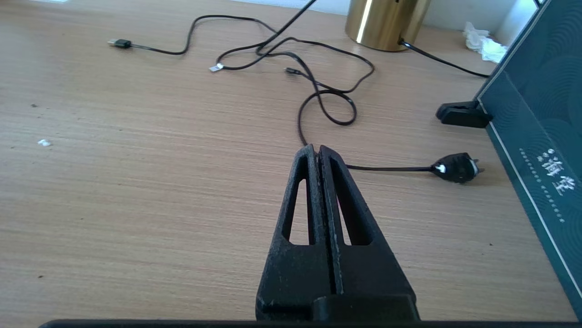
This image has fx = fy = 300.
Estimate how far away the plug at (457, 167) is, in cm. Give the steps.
Real span ≈ 3.0 cm
Opposite edges: (455, 154), (460, 183)
Span in the image = sqrt((460 - 455)^2 + (183 - 154)^2) = 29 px
Depth = focal length * real span / span in the image = 300 * 3.0 / 29 = 31.0 cm
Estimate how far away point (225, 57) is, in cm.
41.9
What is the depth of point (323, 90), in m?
0.39
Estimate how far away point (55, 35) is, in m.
0.42
